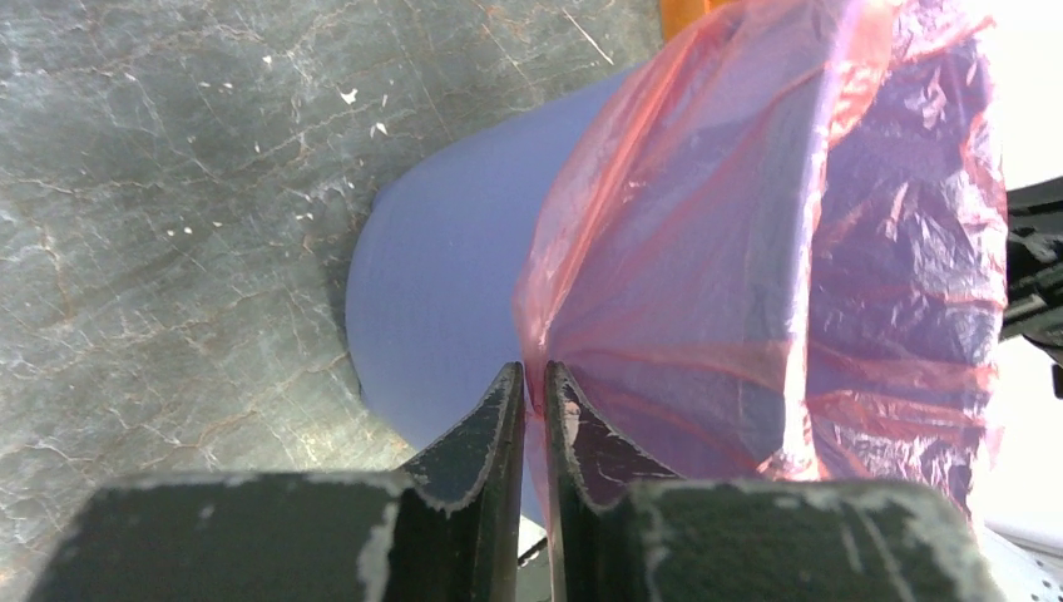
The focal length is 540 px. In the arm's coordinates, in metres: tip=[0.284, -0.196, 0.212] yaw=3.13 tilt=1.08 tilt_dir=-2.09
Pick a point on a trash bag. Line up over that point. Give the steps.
Trash bag: pixel (762, 300)
Going straight down, the gripper lands at: (533, 370)
Error right in the image ≈ 0.005 m
Error up in the image ≈ 0.019 m
Image right, in the arm's axes = (cos(yaw), sin(yaw)) = (cos(3.13), sin(3.13)) = (-1.000, 0.012)
Image up, in the arm's axes = (-sin(yaw), cos(yaw)) = (-0.012, -1.000)
Move = error right · image right + error up · image up = 0.005 · (-1.000, 0.012) + 0.019 · (-0.012, -1.000) = (-0.005, -0.019) m
Goal = tip + move = (0.284, -0.196) + (-0.005, -0.019) = (0.279, -0.215) m
Distance to move = √((-0.005)² + (-0.019)²) = 0.01965 m
Lined up already (within 0.02 m)? 0.01965 < 0.02, so yes
